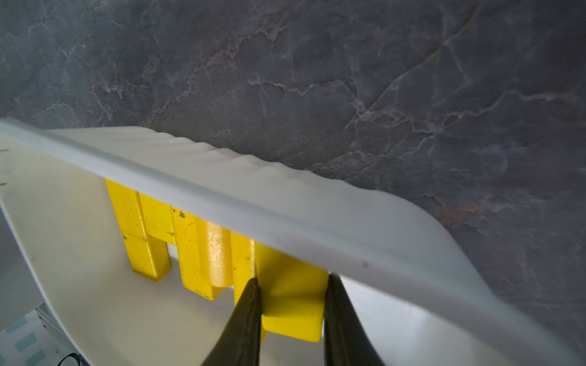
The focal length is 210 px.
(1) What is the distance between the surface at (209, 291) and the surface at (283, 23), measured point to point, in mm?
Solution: 156
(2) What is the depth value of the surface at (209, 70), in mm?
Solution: 113
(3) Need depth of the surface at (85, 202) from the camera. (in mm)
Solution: 149
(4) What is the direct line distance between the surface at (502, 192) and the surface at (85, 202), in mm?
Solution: 241
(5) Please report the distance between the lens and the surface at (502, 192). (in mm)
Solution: 79
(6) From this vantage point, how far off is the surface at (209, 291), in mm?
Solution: 142
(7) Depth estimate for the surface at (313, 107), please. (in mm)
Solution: 97
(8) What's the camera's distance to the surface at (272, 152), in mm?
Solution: 113
